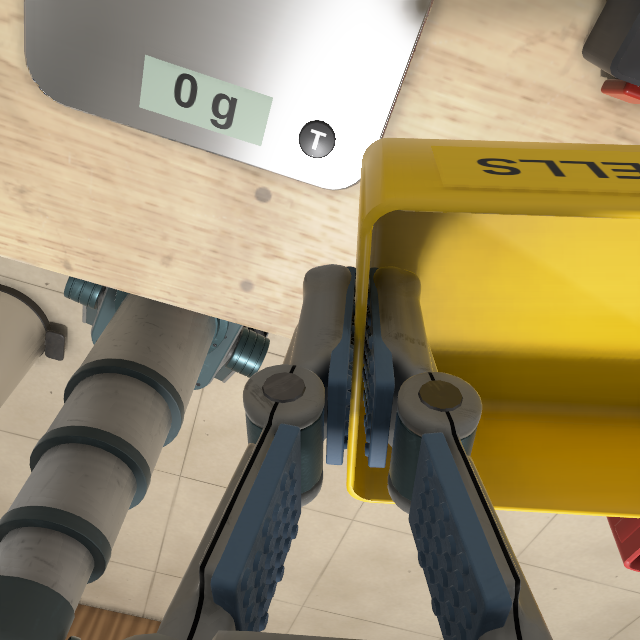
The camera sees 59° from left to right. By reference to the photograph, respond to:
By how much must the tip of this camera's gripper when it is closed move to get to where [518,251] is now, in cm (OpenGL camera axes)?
(4.2, 2.2, -1.0)

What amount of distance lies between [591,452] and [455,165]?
0.321 feet

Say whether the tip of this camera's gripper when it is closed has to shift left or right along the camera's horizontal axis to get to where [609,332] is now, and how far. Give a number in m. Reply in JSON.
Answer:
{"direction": "right", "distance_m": 0.072}

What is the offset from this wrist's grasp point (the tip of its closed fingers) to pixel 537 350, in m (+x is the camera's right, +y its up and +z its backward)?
(0.054, -0.004, -0.027)

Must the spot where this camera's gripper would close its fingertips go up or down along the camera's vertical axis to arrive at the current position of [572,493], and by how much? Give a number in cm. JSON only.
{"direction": "down", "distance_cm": 4.2}

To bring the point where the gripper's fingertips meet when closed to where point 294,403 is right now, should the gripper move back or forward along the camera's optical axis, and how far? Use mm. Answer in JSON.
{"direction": "back", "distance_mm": 38}

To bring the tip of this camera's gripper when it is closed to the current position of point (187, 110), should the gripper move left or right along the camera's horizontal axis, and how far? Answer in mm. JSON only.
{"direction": "left", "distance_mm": 72}

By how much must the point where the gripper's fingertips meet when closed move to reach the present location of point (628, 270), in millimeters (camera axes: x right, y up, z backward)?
(71, 17, -11)

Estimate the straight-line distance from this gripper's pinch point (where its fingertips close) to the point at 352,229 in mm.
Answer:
189

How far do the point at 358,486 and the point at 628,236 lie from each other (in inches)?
3.71

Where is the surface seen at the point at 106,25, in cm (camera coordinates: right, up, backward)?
(-9.4, 13.0, -24.8)

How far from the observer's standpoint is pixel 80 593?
0.569m

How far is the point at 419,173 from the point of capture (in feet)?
0.365

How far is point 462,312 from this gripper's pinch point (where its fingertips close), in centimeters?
3.8

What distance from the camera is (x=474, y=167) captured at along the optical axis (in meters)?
0.114

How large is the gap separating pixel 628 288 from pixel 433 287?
5.1cm

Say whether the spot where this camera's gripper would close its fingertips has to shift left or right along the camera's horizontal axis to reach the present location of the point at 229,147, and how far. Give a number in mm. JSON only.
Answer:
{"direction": "left", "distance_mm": 54}

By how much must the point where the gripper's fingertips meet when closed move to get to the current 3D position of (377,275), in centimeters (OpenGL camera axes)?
(0.4, 1.5, 0.1)

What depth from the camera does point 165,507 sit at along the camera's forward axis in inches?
76.61

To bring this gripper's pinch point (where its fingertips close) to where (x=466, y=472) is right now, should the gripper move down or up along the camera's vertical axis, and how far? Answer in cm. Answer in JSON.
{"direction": "down", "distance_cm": 1.9}
